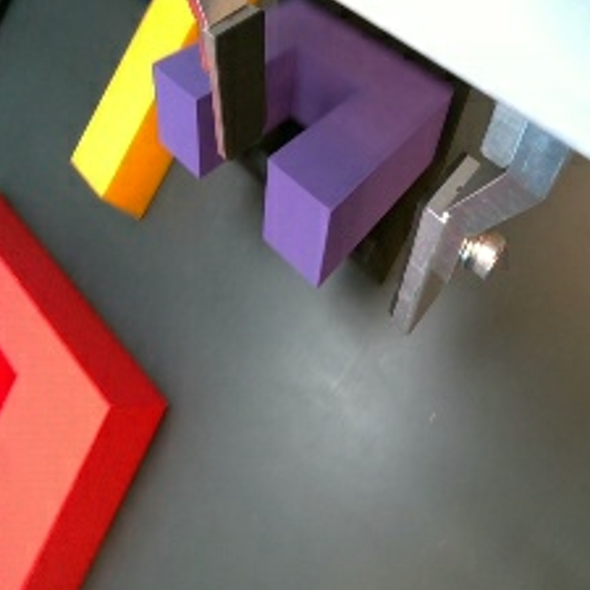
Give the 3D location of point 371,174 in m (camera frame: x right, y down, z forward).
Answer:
(0.029, -0.034, 0.155)

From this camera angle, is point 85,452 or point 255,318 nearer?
point 85,452

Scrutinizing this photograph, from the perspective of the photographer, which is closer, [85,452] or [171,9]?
[85,452]

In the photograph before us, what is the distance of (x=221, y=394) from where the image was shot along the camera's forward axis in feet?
0.814

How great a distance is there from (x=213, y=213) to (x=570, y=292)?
0.661 feet

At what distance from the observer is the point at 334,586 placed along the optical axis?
213 mm

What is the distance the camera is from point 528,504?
190 millimetres

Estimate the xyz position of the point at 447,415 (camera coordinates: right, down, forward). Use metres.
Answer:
(0.076, 0.045, 0.207)

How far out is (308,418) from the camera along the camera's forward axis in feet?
0.753

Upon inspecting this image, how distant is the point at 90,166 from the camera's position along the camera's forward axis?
10.15 inches

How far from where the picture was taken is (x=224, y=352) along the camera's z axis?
252mm

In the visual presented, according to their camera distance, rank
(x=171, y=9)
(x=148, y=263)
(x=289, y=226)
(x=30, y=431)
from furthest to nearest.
(x=148, y=263), (x=171, y=9), (x=30, y=431), (x=289, y=226)

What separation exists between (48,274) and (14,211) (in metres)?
0.082

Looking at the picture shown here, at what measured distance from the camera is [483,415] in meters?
0.201

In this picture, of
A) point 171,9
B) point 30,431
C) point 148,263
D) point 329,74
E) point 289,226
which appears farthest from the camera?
point 148,263

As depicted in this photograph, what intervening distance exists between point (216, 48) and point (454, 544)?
195 mm

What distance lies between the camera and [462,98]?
0.642ft

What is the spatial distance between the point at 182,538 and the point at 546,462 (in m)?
0.199

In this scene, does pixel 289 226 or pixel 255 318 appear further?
pixel 255 318

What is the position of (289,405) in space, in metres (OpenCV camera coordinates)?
(-0.003, 0.047, 0.234)

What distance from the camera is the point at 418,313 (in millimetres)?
131

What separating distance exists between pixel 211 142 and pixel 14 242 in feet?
0.608

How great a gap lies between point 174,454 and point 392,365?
0.139 metres
